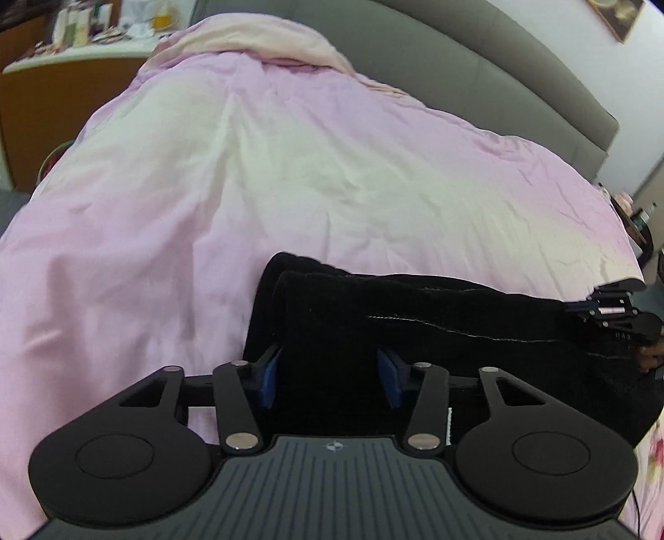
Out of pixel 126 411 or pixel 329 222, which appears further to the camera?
pixel 329 222

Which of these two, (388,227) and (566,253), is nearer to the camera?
(388,227)

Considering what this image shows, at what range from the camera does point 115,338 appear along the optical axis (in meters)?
0.148

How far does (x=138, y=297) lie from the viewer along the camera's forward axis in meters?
0.170

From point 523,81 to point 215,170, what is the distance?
47.32 inches

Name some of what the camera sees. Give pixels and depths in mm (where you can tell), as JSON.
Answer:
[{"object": "grey padded headboard", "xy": [477, 71], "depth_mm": 822}, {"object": "wooden side table", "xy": [62, 96]}, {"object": "pink duvet", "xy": [332, 175], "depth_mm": 365}]

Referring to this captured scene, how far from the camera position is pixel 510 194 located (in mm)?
587

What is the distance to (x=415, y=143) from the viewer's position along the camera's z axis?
52.4 centimetres

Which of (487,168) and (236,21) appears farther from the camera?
(487,168)

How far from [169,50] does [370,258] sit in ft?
1.884

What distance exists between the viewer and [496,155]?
72.3 cm

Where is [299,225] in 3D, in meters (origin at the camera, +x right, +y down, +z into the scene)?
(-0.033, -0.049, 0.298)

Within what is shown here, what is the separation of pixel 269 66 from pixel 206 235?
48.7 centimetres

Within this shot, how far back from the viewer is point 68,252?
0.468 ft

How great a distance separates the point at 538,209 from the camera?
0.631 metres

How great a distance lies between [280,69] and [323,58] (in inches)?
3.83

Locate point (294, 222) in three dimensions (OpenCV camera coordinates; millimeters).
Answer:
(-38, -53, 297)

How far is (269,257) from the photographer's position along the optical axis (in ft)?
0.849
